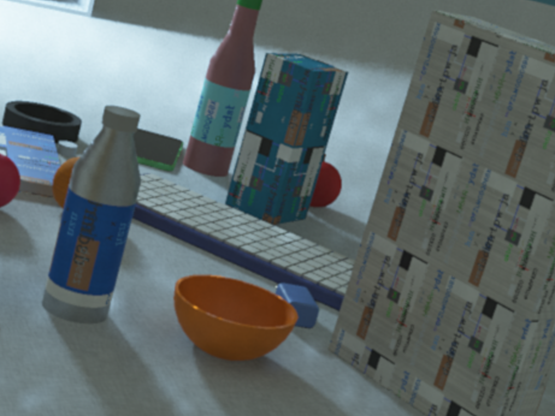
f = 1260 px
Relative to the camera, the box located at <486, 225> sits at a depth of 100.9 centimeters.
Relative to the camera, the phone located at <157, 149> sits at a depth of 161.5 centimeters.
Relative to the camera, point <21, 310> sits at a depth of 103.1 centimeters.
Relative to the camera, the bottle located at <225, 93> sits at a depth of 156.5 centimeters.
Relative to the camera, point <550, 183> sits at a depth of 96.6 centimeters.
